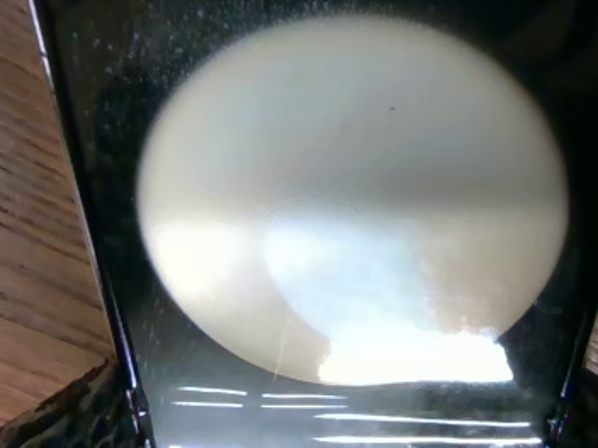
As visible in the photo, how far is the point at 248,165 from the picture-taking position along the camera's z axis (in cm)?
7.1

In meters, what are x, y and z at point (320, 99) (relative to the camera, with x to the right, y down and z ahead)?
(0.003, -0.015, 0.066)

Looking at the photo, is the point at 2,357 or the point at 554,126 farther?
the point at 2,357

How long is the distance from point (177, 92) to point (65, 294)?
0.145 ft

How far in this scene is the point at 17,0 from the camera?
0.072 metres

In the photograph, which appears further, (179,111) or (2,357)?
(2,357)

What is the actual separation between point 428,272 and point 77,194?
0.053m

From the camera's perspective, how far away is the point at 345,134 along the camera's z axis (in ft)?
0.222

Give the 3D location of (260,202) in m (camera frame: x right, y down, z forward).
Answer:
(-0.005, -0.003, 0.073)

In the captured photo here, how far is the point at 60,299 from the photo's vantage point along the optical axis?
3.76 inches

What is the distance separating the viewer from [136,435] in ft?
0.322

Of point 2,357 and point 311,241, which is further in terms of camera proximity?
point 2,357

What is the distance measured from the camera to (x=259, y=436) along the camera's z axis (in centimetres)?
9.6

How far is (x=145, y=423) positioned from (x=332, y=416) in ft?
0.104

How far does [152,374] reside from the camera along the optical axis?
0.092 meters

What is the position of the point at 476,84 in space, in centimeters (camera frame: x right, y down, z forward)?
(2.1, -1.7, 6.4)

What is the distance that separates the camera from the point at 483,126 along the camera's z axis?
6.6 centimetres

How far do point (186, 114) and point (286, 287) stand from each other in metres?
0.027

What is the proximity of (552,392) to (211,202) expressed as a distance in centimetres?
6.2

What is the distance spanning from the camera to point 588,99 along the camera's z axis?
6.5 centimetres

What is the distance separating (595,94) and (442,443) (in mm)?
63
